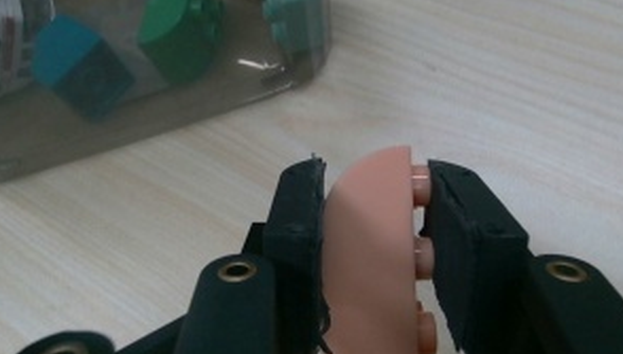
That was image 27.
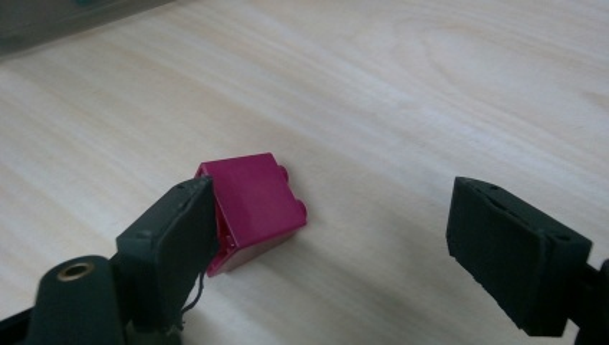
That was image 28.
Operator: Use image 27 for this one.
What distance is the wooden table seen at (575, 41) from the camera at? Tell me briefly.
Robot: Approximately 0.210 meters.
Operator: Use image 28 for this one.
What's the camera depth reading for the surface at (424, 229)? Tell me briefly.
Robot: Approximately 0.119 meters.
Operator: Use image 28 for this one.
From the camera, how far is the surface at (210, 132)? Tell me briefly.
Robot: 0.141 meters, roughly.
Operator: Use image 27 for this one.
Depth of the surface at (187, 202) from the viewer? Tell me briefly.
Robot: Its depth is about 0.208 meters.
